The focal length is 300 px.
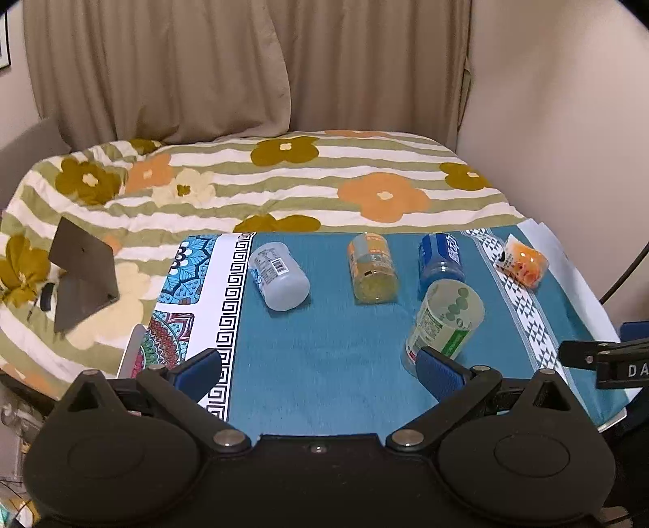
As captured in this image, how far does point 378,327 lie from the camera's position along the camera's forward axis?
0.37 meters

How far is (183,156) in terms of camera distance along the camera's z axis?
1076mm

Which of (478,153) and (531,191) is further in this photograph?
(478,153)

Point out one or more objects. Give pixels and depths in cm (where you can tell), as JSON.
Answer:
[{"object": "green-labelled clear cup", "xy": [445, 321]}, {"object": "orange cup", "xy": [525, 262], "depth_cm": 39.4}, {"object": "blue cloth", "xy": [325, 345], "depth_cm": 35.7}, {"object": "cable", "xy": [624, 276]}, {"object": "white cup", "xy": [280, 276], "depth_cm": 35.2}, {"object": "blue cup", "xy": [439, 258], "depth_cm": 37.4}]

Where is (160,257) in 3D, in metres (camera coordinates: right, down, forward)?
(-0.426, -0.067, 0.732)

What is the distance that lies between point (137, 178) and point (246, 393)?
1.13 metres

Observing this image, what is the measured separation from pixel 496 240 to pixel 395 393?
370 millimetres

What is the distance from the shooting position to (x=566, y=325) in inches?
14.24

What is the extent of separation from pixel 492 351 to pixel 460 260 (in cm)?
13.0

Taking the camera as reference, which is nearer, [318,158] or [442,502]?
[442,502]

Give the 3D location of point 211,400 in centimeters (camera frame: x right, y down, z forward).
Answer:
(-12.0, 13.2, 30.4)

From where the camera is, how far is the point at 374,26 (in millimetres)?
982

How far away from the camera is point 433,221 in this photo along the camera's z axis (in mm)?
816

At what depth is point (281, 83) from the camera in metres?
1.06

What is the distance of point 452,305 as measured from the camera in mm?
276

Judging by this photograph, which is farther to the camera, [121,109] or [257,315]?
[121,109]

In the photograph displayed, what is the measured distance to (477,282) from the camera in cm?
42.7

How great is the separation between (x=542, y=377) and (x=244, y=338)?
1.084 feet
